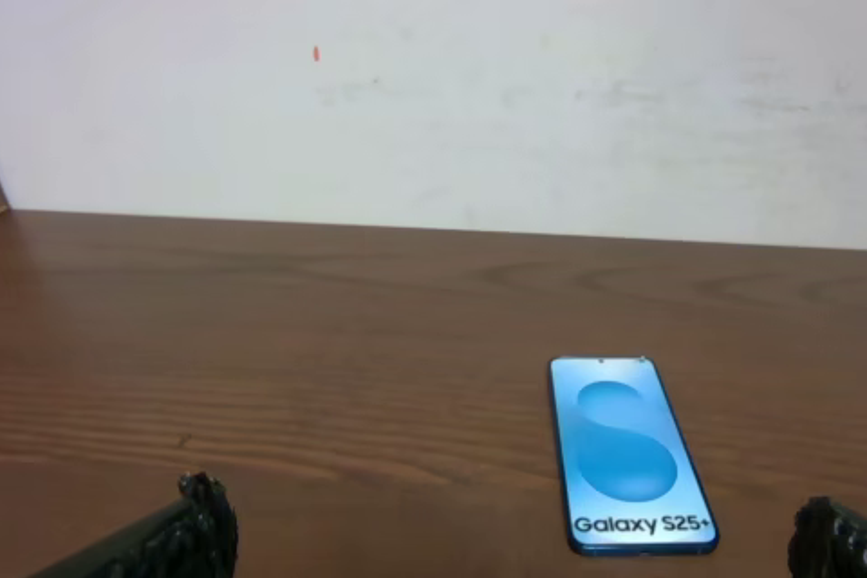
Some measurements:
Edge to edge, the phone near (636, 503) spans 7.3 centimeters.
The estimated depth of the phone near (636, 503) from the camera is 30.2 centimeters.
